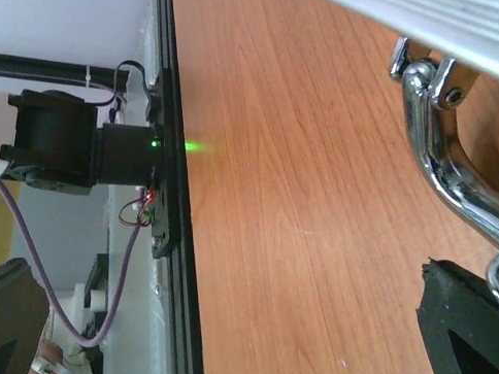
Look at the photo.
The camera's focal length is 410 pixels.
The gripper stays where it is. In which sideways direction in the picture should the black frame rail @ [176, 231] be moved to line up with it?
right
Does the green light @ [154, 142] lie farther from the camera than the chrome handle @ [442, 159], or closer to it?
farther
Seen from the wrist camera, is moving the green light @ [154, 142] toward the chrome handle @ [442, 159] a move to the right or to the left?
right
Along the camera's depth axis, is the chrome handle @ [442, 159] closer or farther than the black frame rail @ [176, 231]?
closer
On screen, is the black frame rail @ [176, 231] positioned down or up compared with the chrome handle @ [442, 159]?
down
